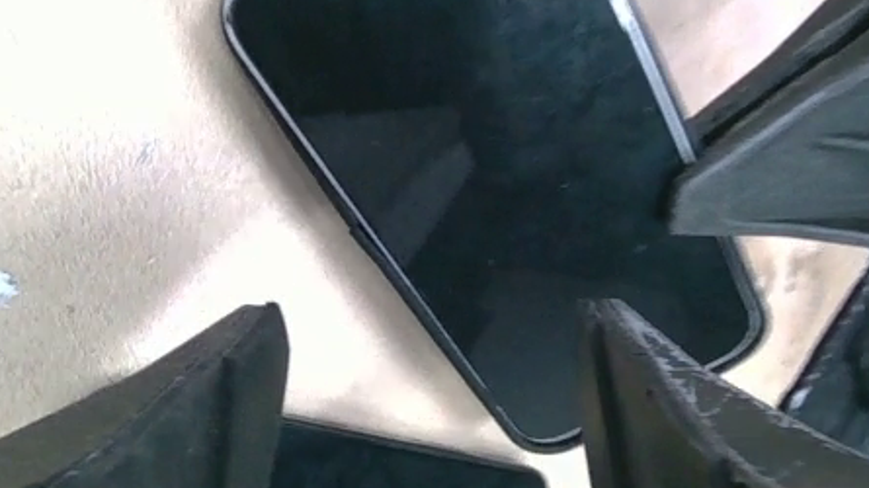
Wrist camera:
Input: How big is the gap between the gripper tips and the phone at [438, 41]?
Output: 5.8 cm
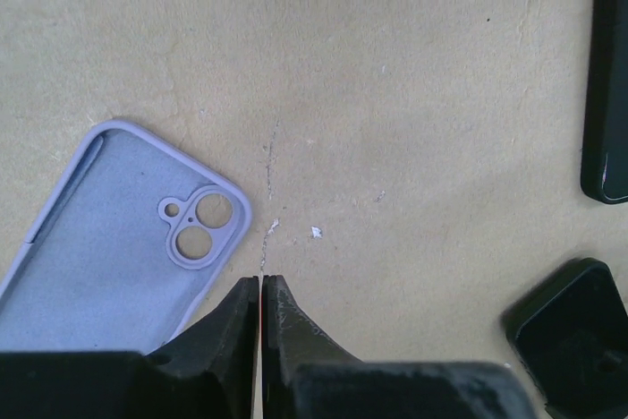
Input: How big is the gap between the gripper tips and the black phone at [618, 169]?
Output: 19.9 cm
